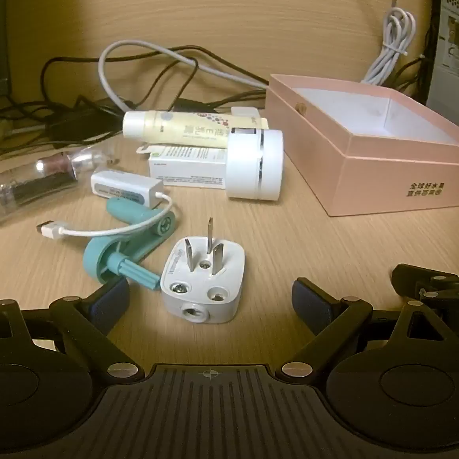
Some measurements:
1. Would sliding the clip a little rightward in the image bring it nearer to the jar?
Yes.
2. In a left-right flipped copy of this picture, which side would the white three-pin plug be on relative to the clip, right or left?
Left.
